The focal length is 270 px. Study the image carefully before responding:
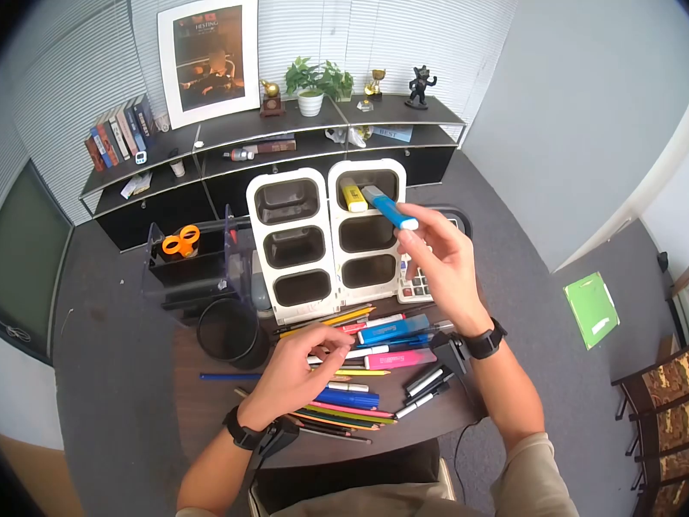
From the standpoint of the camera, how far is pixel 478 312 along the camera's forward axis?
0.286 meters

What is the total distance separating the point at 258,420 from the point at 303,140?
127.0 centimetres

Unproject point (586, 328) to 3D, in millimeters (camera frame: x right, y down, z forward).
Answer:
(1607, 482, 1177)

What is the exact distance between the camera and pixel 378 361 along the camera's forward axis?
1.264 feet

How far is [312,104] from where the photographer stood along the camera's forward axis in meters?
1.126

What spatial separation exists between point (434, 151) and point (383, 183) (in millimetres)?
1231

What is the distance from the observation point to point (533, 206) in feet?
4.797

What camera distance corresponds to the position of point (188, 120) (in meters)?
1.050

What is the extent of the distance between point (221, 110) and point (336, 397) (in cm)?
133.5

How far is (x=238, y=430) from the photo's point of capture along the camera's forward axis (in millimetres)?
252

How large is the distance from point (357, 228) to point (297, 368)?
21.7 cm

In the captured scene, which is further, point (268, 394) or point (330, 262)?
point (330, 262)

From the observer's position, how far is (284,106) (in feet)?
3.829

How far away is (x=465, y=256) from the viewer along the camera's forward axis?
0.285 metres

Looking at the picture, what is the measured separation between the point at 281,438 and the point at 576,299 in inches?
75.83

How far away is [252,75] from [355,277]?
4.024 ft

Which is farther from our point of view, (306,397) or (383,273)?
(383,273)

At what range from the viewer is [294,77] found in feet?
3.228

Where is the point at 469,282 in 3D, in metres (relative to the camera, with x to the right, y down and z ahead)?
(0.146, 0.028, 0.286)

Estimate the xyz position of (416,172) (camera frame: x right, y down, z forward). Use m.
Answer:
(0.423, -0.512, 1.477)
